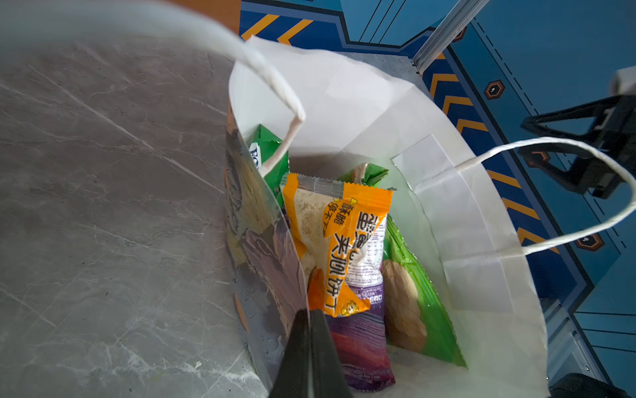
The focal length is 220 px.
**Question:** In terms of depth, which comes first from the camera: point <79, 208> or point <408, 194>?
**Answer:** That's point <408, 194>.

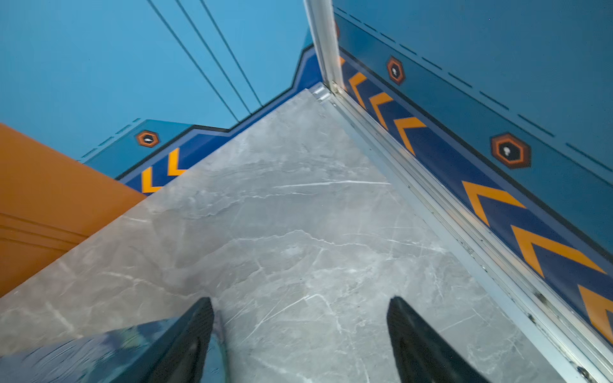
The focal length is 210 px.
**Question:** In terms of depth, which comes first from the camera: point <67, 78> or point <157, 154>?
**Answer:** That's point <67, 78>.

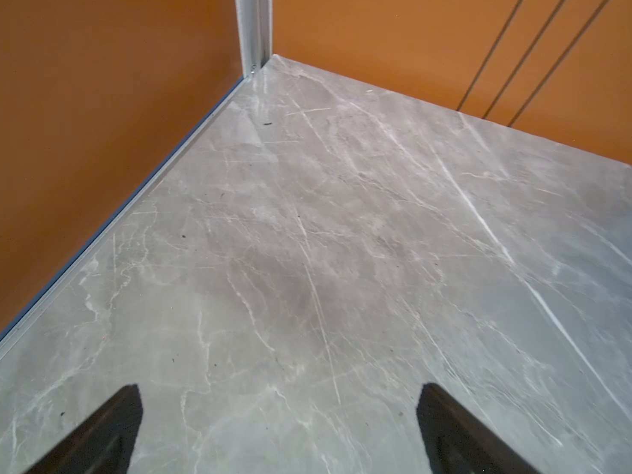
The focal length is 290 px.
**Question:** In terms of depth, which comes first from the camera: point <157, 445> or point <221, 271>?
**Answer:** That's point <157, 445>.

